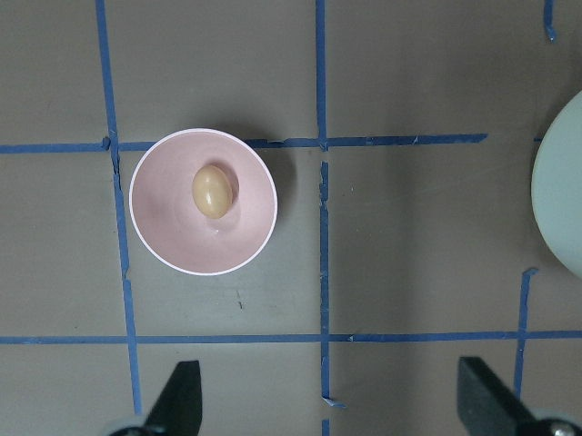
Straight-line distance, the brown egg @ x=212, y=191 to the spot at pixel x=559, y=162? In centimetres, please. approx 37.4 cm
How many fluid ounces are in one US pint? There are 16 US fluid ounces in one US pint.
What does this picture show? It shows a robot gripper's view down onto a blue-taped grey surface with a brown egg-like object in a pink dish and part of a pale green dish.
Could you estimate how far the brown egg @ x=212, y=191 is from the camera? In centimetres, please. Depth: 45.4 cm.
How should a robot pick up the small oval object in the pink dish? It should close its fingers slowly around the sides and use a light grip, since the object may be fragile.
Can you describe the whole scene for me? A pink bowl or plate holding a small brown egg-shaped object sits on a grey surface marked with a grid of blue tape. Part of a pale green round dish shows at the right edge. Dark gripper fingers are visible along the bottom of the photo.
